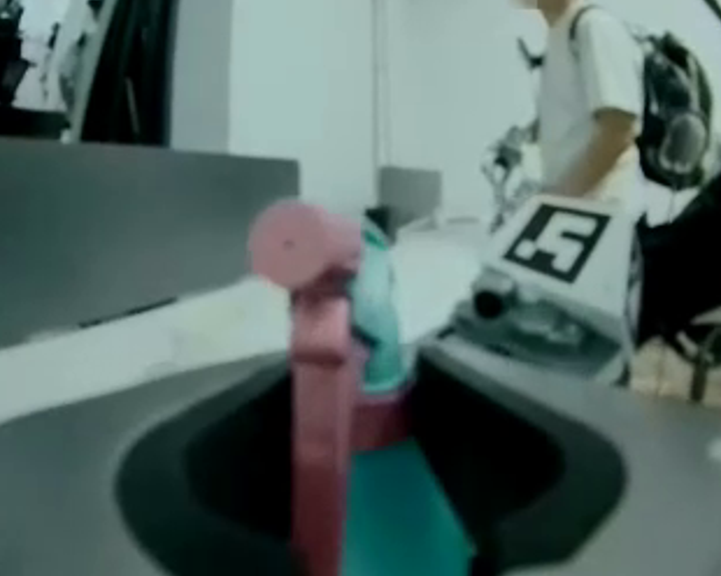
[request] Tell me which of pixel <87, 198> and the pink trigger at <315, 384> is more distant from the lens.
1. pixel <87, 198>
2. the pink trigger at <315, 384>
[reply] 1
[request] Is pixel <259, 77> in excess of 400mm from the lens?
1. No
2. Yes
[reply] 2
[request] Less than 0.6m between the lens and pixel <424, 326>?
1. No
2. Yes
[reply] 2
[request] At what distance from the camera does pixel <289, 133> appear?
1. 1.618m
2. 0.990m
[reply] 2
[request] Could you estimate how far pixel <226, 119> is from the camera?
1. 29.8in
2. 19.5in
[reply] 1
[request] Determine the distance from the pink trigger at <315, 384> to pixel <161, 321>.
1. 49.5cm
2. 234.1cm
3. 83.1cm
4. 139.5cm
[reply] 1
